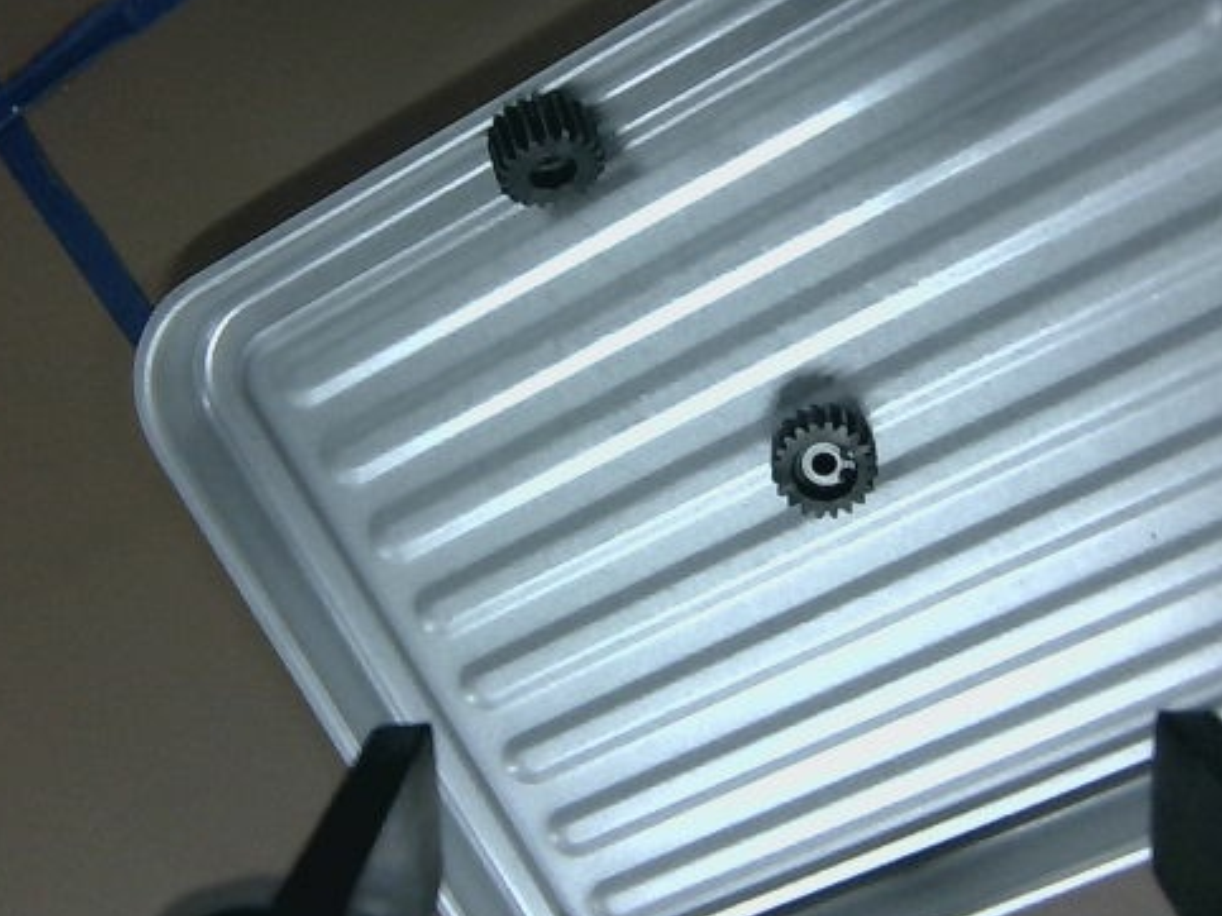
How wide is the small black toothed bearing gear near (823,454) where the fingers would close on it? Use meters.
My estimate is 0.021 meters.
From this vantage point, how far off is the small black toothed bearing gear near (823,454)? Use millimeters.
Close to 242 millimeters.
